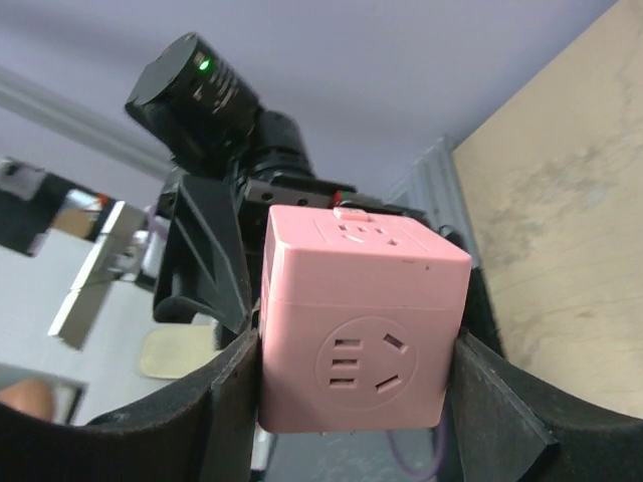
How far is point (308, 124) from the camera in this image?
688mm

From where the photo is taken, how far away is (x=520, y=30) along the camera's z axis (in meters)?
0.551

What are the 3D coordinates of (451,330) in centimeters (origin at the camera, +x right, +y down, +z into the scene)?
(3.7, 2.5, 11.9)

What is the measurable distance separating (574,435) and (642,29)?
1.831 ft

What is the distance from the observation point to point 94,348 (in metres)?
2.900

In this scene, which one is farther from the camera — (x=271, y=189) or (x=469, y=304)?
(x=469, y=304)

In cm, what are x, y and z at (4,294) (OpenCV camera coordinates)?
(-189.1, 32.5, 278.8)

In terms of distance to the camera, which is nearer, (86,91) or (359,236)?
(359,236)

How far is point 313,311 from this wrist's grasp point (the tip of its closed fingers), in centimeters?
3.8

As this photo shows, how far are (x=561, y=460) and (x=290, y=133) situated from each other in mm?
276

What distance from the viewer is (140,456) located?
6.4 centimetres

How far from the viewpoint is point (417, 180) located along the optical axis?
699 mm

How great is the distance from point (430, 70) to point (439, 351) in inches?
22.37

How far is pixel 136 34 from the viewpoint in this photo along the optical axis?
601 millimetres

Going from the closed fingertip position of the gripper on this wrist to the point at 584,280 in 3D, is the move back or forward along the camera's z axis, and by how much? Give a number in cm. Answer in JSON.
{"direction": "forward", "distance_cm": 24.2}

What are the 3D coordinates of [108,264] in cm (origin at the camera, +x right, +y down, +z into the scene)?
(-58.3, 6.6, 125.7)

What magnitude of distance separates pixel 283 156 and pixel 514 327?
306mm

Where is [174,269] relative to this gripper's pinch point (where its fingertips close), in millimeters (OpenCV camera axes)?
(-89, -13, 88)

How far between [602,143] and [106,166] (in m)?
0.816

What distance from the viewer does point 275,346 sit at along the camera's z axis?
0.377ft

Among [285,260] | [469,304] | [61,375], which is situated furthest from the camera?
[61,375]

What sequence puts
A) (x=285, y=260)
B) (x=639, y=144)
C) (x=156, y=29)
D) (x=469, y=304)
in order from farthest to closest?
(x=156, y=29) → (x=469, y=304) → (x=639, y=144) → (x=285, y=260)

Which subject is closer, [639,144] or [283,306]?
[283,306]

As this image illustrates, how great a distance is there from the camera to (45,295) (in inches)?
112.86

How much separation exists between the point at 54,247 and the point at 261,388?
327.8 centimetres

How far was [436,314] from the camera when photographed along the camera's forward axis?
0.387 feet

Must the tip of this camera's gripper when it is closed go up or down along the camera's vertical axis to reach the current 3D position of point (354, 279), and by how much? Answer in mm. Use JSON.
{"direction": "up", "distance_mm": 18}
